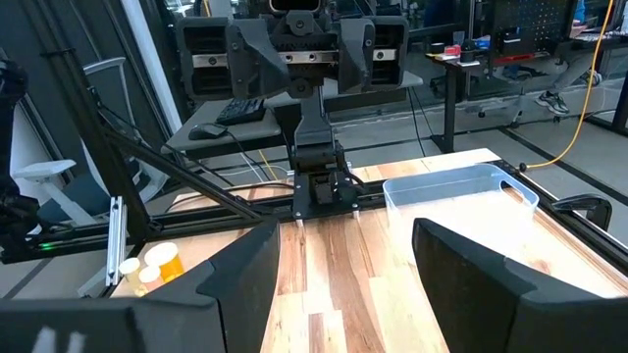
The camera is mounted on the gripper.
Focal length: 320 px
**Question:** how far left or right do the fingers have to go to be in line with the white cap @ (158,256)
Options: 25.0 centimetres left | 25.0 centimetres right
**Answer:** 25.0 centimetres left

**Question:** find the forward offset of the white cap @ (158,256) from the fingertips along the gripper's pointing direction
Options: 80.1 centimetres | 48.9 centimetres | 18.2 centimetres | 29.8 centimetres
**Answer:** 29.8 centimetres

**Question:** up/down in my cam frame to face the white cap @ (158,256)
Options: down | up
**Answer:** down

